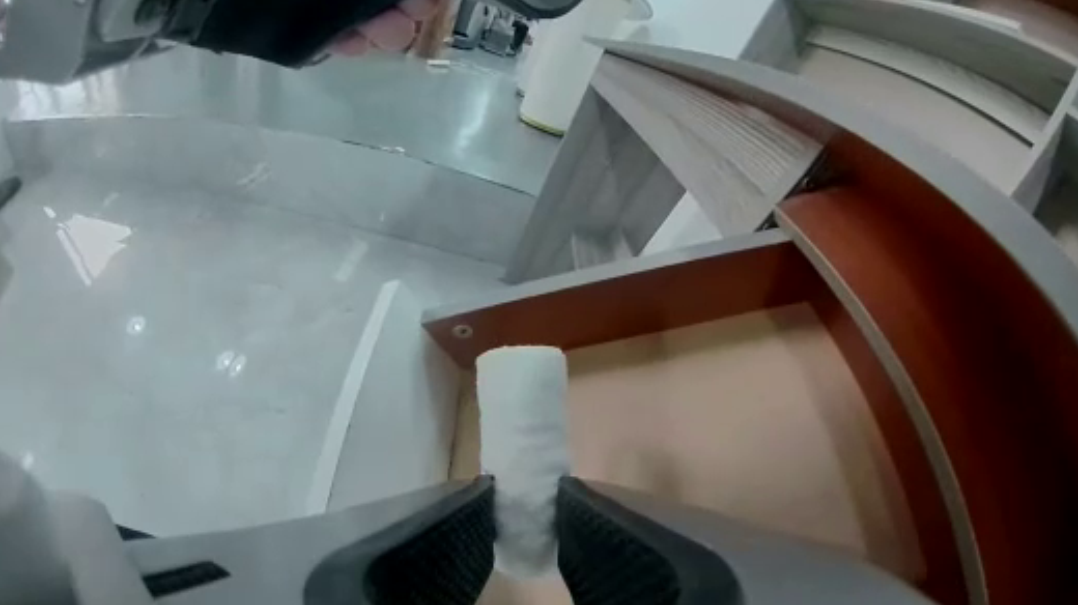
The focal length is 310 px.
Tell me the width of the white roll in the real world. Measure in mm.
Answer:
about 33 mm
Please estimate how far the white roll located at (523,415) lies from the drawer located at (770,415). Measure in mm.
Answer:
about 130 mm
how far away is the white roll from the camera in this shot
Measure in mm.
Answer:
about 109 mm
